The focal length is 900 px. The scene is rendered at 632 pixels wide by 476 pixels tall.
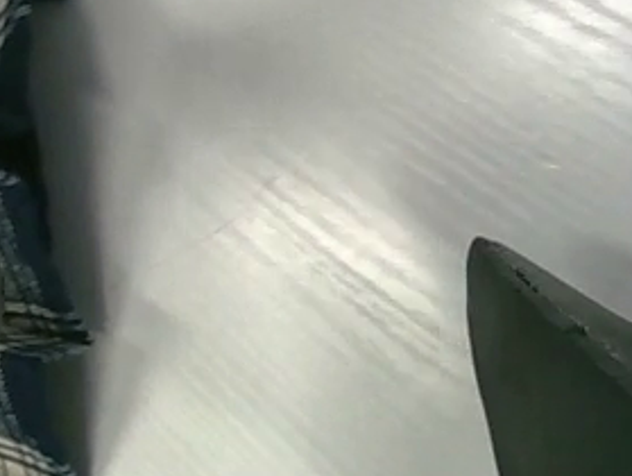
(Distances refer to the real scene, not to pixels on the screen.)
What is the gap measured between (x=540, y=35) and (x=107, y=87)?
110 millimetres

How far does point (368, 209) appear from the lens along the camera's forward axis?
0.627 feet

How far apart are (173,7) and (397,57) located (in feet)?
0.20

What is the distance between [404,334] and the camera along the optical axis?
191mm

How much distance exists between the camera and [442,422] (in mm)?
190

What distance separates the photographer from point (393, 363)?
194mm

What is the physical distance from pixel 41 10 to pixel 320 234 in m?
0.10

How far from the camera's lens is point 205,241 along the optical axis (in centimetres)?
21.4

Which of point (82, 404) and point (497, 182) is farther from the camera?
point (82, 404)

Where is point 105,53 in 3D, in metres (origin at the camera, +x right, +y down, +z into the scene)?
(-0.053, -0.047, 0.222)

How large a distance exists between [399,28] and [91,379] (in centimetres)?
12.5

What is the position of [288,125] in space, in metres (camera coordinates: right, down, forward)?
(-0.006, -0.025, 0.198)

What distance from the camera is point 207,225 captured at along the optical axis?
0.21 m

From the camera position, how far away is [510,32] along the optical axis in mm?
170

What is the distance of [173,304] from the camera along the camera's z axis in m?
0.22

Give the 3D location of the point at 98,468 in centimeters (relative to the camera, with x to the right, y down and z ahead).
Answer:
(-5.8, 6.1, 24.3)

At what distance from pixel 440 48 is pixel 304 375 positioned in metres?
0.08

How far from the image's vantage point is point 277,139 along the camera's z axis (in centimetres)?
20.0

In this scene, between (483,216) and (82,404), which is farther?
(82,404)

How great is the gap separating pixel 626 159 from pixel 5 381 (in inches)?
6.10
